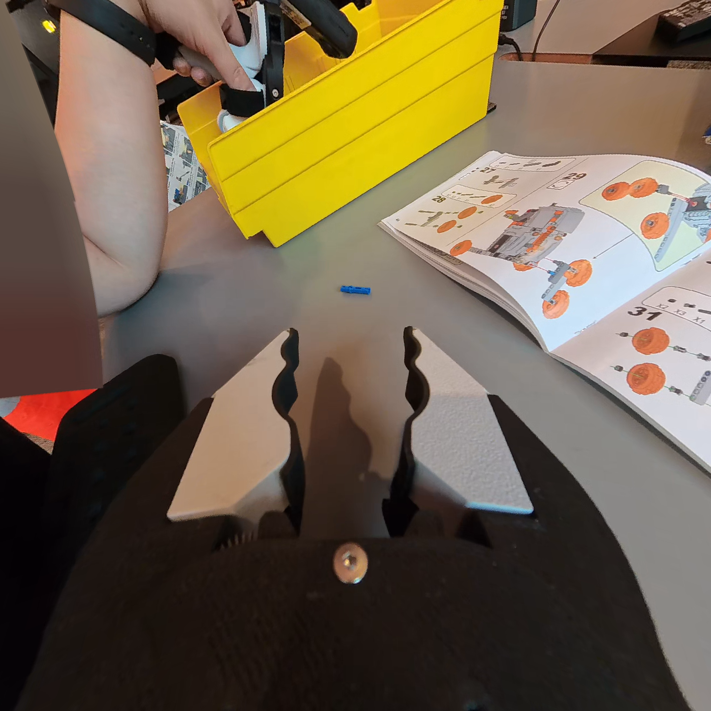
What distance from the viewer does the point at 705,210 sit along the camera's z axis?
0.16 metres

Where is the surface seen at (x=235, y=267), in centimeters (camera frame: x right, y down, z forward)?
(-12.5, -9.2, 31.2)

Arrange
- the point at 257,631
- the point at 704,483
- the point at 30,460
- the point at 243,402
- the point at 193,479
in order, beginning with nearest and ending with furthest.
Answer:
1. the point at 257,631
2. the point at 193,479
3. the point at 243,402
4. the point at 704,483
5. the point at 30,460

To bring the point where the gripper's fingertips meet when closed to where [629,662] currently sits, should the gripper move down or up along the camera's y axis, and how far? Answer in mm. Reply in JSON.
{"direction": "down", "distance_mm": 57}

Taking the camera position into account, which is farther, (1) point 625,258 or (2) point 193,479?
(1) point 625,258

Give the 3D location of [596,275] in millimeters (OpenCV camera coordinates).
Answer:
(127, -42, 158)

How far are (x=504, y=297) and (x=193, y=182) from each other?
57.83 inches

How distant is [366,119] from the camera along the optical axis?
258mm

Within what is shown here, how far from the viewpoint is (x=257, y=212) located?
267 millimetres

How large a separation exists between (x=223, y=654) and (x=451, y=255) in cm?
20.5

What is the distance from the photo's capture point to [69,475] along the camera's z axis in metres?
0.19

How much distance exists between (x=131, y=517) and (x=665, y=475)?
0.18 m

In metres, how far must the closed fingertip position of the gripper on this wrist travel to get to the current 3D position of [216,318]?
0.17

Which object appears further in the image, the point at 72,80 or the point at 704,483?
the point at 72,80

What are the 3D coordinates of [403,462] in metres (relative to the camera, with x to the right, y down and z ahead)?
(0.025, 0.055, 0.152)

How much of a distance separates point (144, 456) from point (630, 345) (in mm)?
270

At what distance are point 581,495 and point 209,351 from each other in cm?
25.5

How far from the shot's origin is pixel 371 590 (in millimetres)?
47

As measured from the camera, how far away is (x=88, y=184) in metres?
0.26

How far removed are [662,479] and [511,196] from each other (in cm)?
19.1

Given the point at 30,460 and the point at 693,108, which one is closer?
the point at 30,460

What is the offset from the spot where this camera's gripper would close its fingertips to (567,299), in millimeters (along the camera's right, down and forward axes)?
(113, -16, 4)

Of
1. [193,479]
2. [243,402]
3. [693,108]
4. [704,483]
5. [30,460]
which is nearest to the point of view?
[193,479]

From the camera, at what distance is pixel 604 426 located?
13.4 cm

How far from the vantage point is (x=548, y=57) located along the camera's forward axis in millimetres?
358

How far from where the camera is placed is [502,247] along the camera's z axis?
181mm

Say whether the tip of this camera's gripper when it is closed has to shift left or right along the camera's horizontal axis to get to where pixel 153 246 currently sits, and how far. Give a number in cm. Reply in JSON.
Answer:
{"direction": "left", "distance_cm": 20.7}
